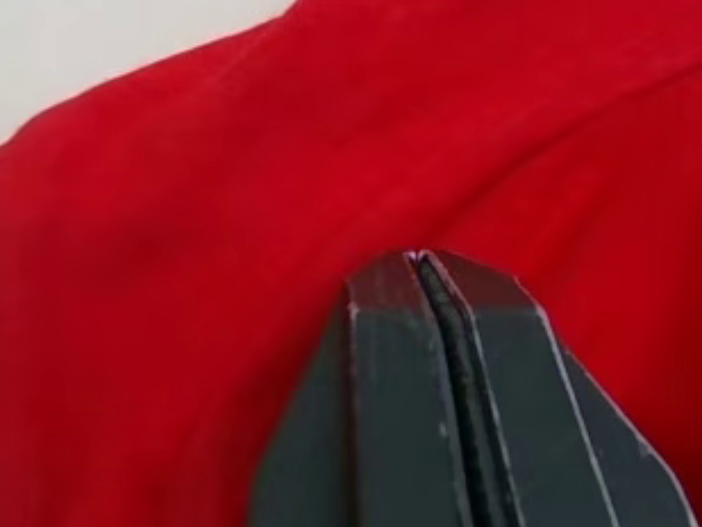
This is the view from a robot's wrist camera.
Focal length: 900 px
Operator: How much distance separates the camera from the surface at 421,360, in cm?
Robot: Maybe 6.9 centimetres.
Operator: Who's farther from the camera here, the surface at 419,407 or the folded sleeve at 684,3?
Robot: The more distant is the folded sleeve at 684,3.
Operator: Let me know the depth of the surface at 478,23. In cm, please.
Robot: 12.7 centimetres, roughly.
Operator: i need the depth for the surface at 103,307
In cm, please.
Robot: About 9.1 centimetres.
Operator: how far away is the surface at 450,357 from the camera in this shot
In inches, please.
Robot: About 2.8 inches from the camera.
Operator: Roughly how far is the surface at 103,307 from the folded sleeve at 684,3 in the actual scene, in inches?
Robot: I'd say 4.0 inches.
